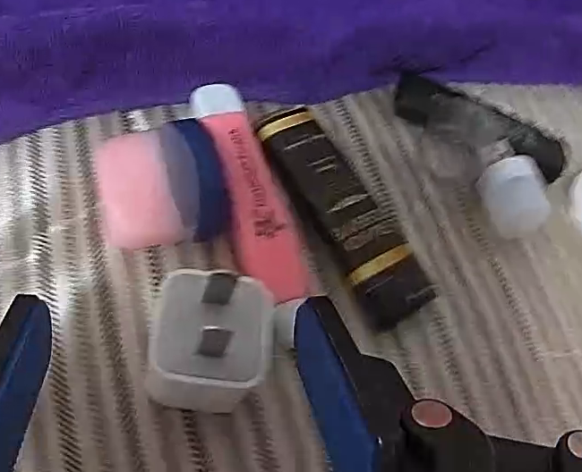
(1) The spot at 226,115 — depth (m)? Answer in JSON.
Solution: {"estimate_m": 0.170}
(2) closer one? the spot at 553,436 / the spot at 27,303
Answer in JSON.
Solution: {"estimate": "spot at 27,303"}
(3) Which one is less deep in the scene, the spot at 225,184 or the spot at 558,296? Answer in JSON.
Solution: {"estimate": "spot at 225,184"}
(4) What's the z-distance of the spot at 208,107 from the camera (m)? Answer in JSON.
Solution: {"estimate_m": 0.171}
(5) Measure the spot at 31,126 to the spot at 208,107, straight line. In m, please. Answer in JSON.
Solution: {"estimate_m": 0.058}
(6) What's the distance to the spot at 31,126 from the camera position (m)? Answer in JSON.
Solution: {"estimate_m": 0.160}
(7) What is the direct line distance between the spot at 558,296 and the spot at 27,303 (m)? Answer in JSON.
Solution: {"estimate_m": 0.173}
